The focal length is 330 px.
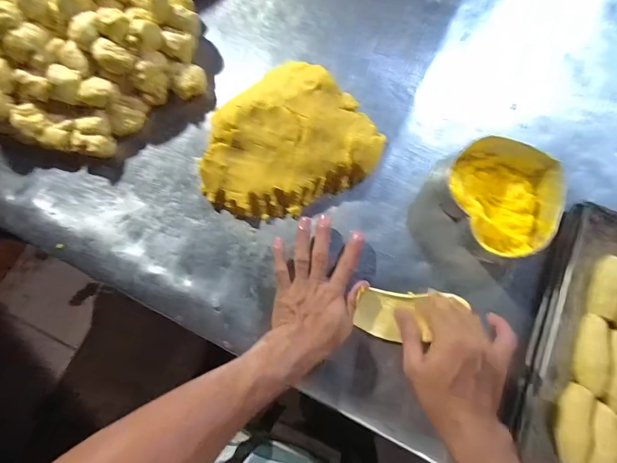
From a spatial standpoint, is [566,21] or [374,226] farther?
[566,21]

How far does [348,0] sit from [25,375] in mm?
2163

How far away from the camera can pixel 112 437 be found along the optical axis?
0.281m

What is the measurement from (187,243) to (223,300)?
0.101 metres

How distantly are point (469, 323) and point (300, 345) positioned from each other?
194 millimetres

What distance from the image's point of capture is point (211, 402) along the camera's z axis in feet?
1.023

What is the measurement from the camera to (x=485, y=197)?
18.51 inches

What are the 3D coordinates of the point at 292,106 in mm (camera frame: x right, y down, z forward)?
(-23, -174, 449)

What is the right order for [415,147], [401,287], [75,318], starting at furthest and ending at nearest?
[75,318] > [415,147] > [401,287]

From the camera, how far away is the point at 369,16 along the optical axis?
1.790 feet

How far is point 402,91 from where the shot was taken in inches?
20.30

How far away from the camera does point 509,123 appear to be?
1.706 feet

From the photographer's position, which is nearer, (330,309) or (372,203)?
(330,309)

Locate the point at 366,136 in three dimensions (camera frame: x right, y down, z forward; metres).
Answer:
(0.080, -0.132, 0.453)

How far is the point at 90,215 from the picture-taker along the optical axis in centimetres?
48.0

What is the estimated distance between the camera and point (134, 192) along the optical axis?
50.0 centimetres

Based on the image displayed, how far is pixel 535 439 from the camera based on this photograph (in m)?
0.405

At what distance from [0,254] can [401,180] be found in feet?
4.795

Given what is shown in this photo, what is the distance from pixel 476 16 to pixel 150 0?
51.3 centimetres

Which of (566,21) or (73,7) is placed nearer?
(73,7)

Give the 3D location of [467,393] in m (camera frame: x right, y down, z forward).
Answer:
(0.155, 0.157, 0.331)

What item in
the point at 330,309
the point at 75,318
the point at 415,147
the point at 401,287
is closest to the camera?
the point at 330,309

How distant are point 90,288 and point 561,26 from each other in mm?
1574
